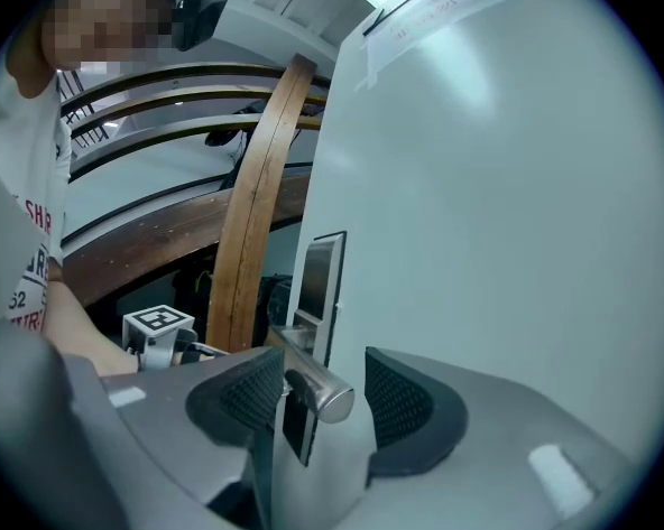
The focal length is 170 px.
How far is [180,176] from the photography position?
134.6 cm

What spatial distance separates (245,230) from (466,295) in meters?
0.577

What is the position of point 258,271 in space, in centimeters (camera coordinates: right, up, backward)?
(-24.8, -2.3, -54.2)

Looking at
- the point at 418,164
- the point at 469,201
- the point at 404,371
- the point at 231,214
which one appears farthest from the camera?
the point at 231,214

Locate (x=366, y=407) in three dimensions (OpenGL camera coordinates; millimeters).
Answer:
(31, -124, -121)

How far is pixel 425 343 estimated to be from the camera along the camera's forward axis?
0.099 metres

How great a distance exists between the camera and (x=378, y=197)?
158 mm

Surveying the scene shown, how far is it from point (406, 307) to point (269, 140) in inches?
28.89

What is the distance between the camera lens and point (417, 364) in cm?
6.9

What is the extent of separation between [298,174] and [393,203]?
83.9 centimetres

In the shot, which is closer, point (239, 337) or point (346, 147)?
point (346, 147)

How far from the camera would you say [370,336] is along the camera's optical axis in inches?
5.39

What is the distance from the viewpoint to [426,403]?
0.047 metres

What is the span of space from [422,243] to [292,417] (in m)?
0.275

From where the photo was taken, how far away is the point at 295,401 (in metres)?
0.189

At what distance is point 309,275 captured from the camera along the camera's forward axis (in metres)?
0.220

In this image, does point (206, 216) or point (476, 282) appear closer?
point (476, 282)

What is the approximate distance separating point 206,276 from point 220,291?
557 mm

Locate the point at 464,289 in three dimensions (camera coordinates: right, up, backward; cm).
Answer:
(8.0, -1.5, -8.7)

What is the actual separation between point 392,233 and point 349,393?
0.395ft

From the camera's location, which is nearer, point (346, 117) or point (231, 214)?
point (346, 117)

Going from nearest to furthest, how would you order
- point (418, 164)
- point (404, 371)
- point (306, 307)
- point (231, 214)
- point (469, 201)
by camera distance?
point (404, 371) < point (469, 201) < point (418, 164) < point (306, 307) < point (231, 214)

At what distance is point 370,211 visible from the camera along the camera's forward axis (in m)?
0.164
